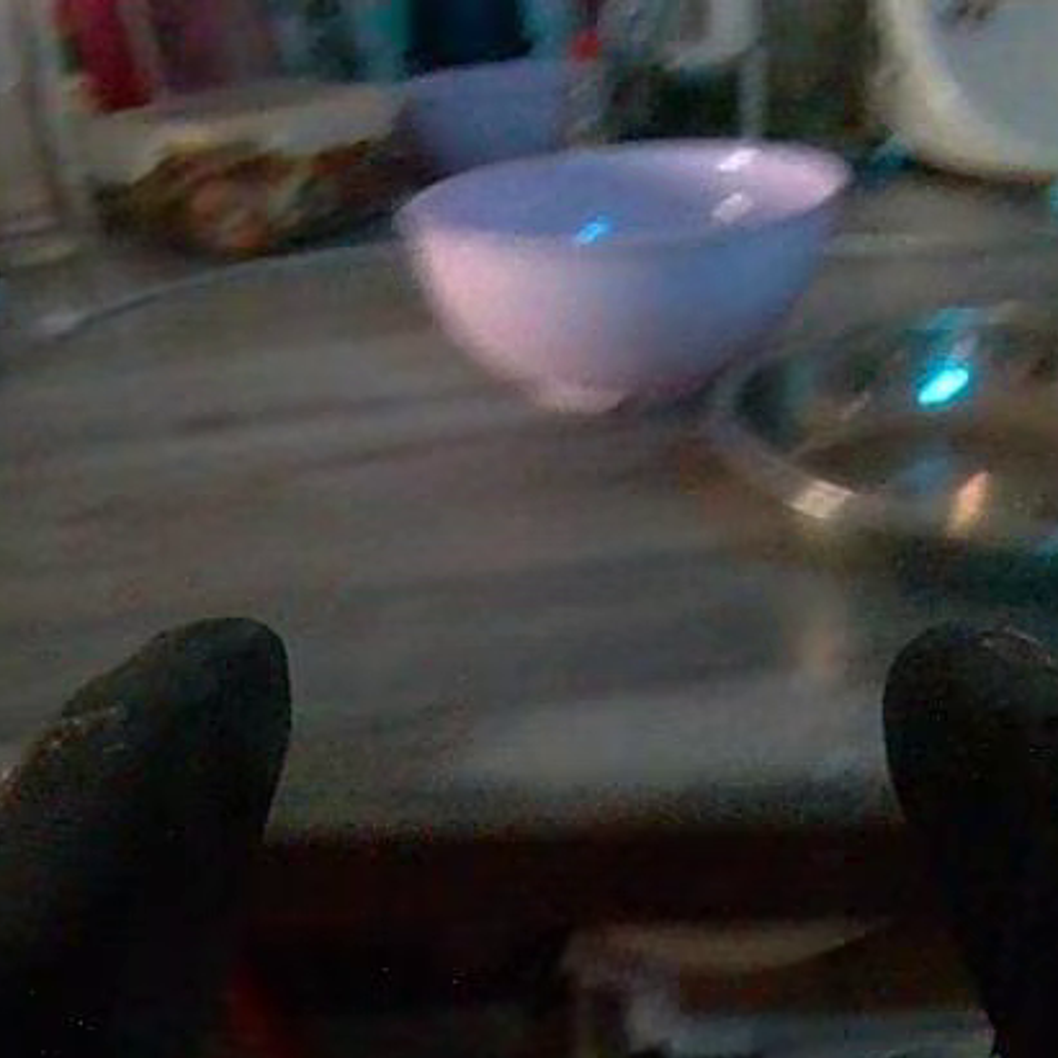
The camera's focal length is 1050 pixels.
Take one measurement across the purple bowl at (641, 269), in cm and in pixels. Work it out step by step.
True size ~ 12.8 cm
Edge pixels: (433, 307), (828, 236)
Size in the image = sqrt((828 - 433)**2 + (307 - 236)**2) = 401 px
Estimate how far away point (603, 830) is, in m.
0.214
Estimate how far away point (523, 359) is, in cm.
33.7
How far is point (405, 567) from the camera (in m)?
0.294
